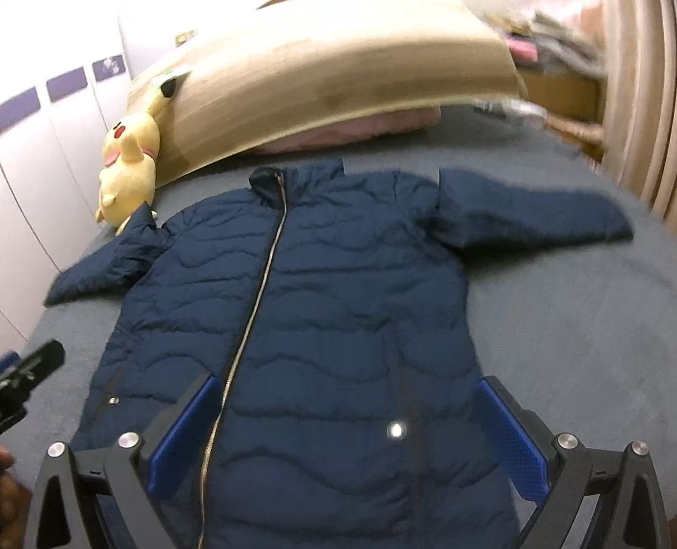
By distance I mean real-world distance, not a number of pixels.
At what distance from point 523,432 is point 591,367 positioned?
0.262 meters

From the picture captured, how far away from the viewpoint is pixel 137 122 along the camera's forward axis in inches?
22.18

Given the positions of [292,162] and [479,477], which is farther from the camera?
[292,162]

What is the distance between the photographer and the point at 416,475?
16.9 cm

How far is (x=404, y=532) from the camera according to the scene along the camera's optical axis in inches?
5.34

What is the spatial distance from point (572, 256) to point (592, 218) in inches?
3.88

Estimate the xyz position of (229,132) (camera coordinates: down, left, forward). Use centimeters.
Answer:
(-37.3, 28.5, 68.8)

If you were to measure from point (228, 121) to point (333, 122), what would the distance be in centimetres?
27.3

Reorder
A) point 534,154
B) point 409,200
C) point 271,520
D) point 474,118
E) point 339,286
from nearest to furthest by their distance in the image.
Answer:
point 271,520 → point 339,286 → point 409,200 → point 534,154 → point 474,118

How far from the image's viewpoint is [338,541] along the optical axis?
134 mm

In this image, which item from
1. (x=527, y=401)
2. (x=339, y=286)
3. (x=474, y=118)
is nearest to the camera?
(x=527, y=401)

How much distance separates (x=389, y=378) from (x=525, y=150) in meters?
0.733

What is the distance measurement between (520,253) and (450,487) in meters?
0.310

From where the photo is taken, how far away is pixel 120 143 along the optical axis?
533 mm

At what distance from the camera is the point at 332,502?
15.5 centimetres

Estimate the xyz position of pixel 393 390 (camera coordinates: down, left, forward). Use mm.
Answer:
(93, -44, 226)

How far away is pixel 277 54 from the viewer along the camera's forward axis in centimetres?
59.4

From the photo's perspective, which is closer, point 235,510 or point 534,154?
point 235,510

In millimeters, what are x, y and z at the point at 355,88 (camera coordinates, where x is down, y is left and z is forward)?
(-439, -38, 611)

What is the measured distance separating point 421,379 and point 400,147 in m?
0.615

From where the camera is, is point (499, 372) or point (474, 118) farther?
point (474, 118)

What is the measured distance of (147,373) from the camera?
26.4cm

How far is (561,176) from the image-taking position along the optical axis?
52.4cm
